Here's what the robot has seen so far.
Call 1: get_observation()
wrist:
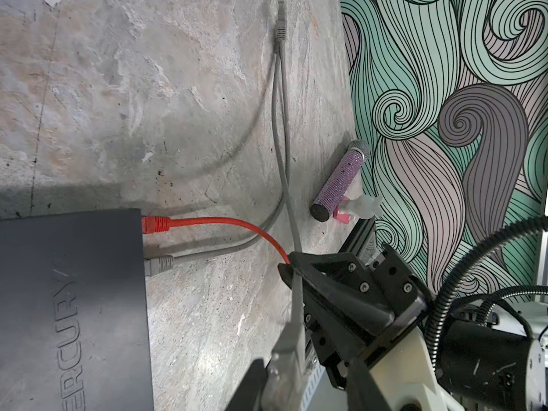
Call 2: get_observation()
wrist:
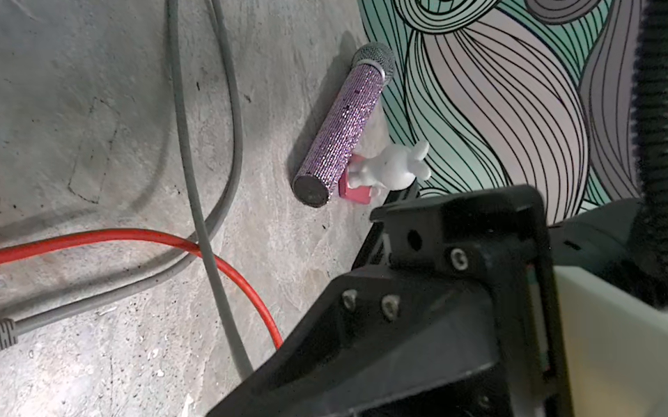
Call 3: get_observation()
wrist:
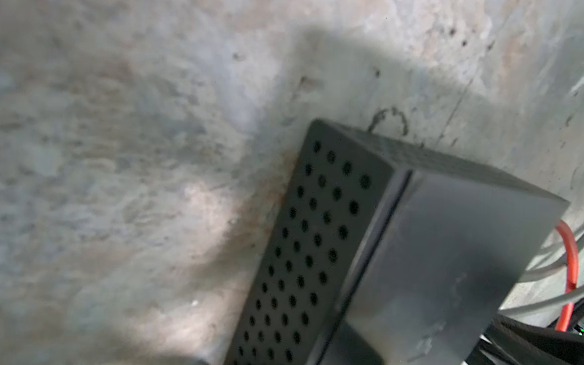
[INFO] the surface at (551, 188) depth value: 17 centimetres
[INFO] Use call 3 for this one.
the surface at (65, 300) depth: 6 centimetres
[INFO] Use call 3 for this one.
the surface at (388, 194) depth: 6 centimetres
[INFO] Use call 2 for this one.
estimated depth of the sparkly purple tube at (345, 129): 46 centimetres
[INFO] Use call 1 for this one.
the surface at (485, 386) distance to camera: 20 centimetres
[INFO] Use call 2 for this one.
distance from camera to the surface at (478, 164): 75 centimetres
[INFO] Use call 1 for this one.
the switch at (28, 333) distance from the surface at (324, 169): 45 centimetres
